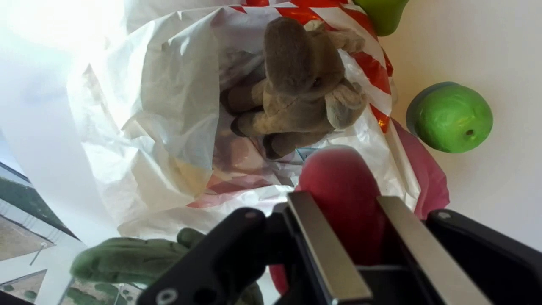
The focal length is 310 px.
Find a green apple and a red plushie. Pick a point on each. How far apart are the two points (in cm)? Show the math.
Green apple: at (449, 112), depth ~ 34.5 cm
Red plushie: at (337, 180), depth ~ 13.3 cm
Difference in the image plane ~ 17.8 cm
Depth difference = 34.5 - 13.3 = 21.2 cm
Total distance = sqrt(difference in the image plane**2 + depth difference**2) = sqrt(17.8**2 + 21.2**2) = 27.7 cm
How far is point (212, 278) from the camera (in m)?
0.084
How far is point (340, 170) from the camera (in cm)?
13.6
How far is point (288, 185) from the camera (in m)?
0.380
